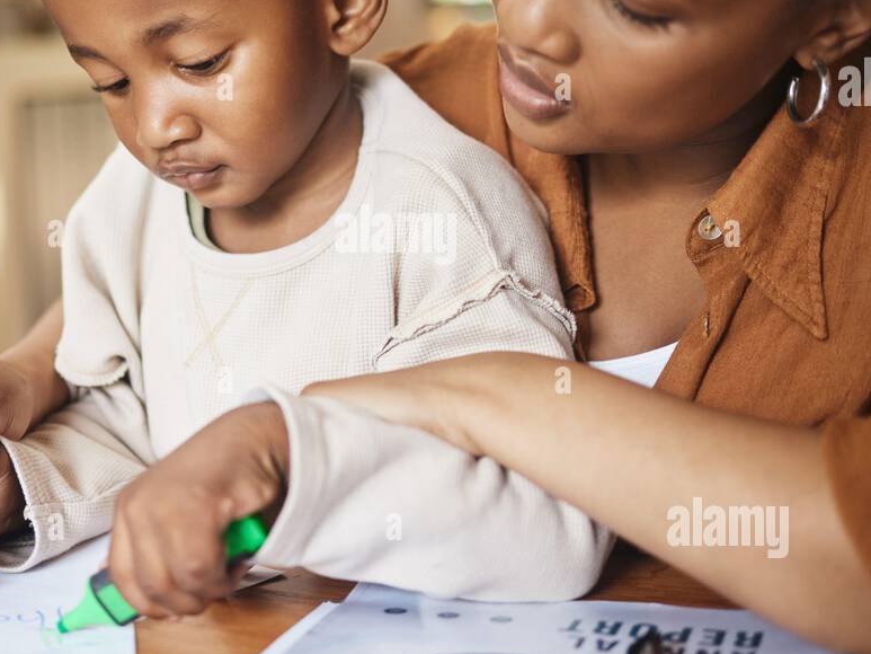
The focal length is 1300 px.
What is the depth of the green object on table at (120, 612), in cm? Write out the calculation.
Endpoints: (60, 617), (265, 541)
Actual size ~ 10.8 cm
Size in pixels = sqrt((265 - 60)**2 + (617 - 541)**2) = 219 px
Distance from the camera = focal length * actual size / size in pixels = 1300 * 10.8 / 219 = 64.1 cm
